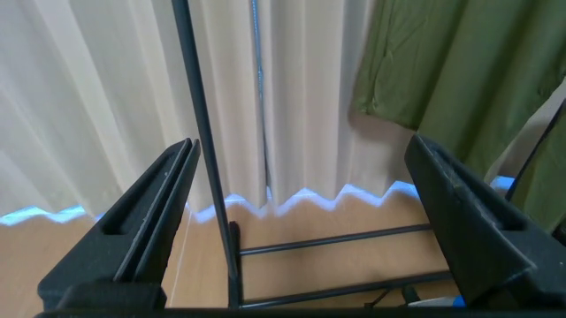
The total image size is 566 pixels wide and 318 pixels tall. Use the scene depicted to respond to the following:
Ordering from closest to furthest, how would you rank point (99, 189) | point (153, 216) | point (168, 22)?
1. point (153, 216)
2. point (168, 22)
3. point (99, 189)

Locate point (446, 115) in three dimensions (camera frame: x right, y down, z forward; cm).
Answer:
(30.6, -8.0, 53.8)

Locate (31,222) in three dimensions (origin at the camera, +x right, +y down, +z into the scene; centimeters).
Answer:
(-81.5, 20.9, 92.6)

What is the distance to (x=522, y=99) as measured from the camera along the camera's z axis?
17.86 inches

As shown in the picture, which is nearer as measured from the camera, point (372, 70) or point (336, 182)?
point (372, 70)

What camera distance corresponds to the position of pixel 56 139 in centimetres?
70.6

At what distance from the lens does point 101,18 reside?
1.799 feet

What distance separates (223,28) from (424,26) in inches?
14.63

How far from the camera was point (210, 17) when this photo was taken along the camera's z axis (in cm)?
56.6

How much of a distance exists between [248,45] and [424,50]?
0.332 metres

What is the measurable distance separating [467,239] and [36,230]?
3.841 feet

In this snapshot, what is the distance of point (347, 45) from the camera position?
613 mm

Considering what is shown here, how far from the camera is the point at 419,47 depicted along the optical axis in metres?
0.526

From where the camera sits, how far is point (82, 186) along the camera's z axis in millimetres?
817

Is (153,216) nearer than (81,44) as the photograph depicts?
Yes

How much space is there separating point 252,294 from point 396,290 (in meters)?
0.367

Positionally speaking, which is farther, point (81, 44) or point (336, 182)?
point (336, 182)

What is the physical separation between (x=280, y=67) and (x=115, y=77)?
14.10 inches

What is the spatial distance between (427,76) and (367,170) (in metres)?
0.389

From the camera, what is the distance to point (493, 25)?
1.413 feet

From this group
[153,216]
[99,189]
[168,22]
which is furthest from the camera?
[99,189]

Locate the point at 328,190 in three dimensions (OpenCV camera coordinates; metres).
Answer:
(0.139, 0.097, 0.872)

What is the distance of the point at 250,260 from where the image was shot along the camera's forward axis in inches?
31.10
